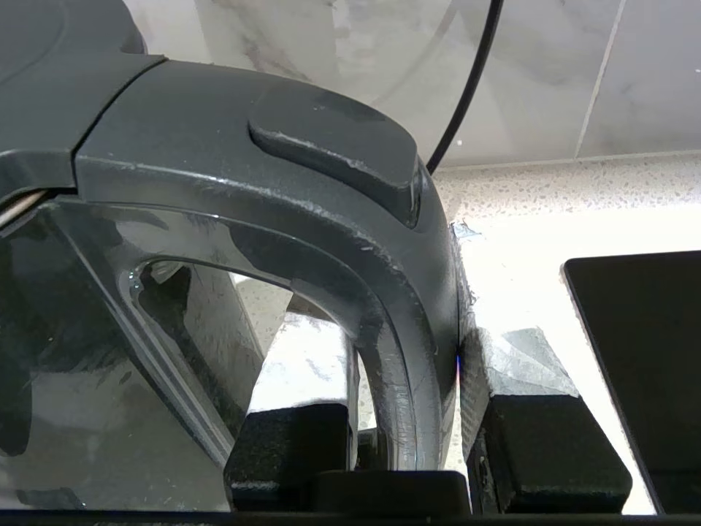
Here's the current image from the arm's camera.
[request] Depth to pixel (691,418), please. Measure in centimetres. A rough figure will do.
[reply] 26 centimetres
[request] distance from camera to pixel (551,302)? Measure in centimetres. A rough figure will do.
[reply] 33 centimetres
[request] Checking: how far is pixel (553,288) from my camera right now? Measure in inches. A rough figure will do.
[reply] 13 inches
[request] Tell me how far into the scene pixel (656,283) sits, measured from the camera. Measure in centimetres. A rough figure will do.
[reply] 33 centimetres
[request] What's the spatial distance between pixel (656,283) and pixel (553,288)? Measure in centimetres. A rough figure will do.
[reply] 7 centimetres
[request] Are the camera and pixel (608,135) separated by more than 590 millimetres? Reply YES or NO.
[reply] NO
